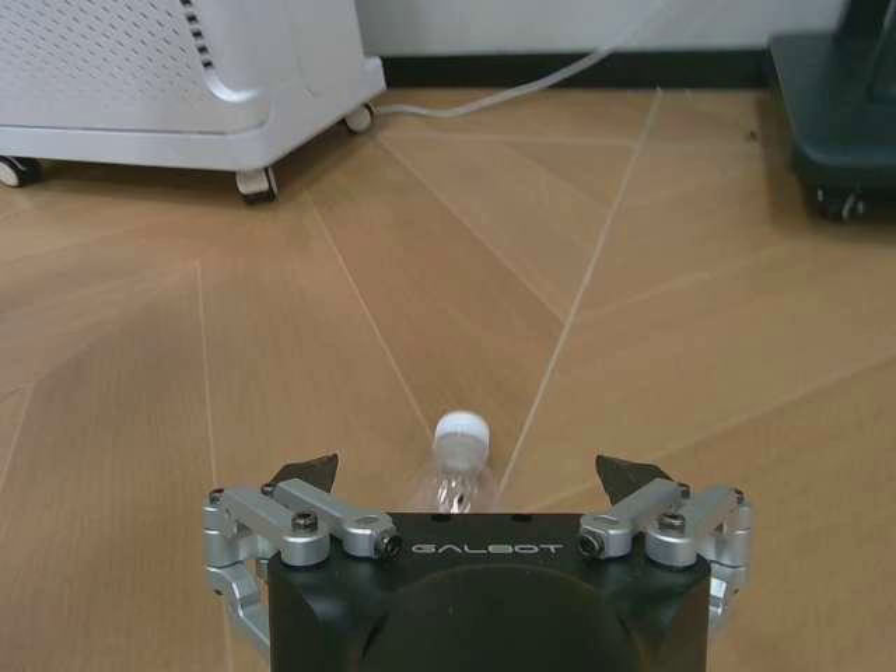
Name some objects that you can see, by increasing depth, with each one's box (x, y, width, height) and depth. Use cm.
- clear plastic bottle: [412, 412, 85, 102], 33.6 cm
- black wheeled stand: [770, 0, 126, 221], 53.4 cm
- white wheeled appliance: [0, 0, 385, 203], 58.1 cm
- white power cable: [375, 0, 294, 119], 84.8 cm

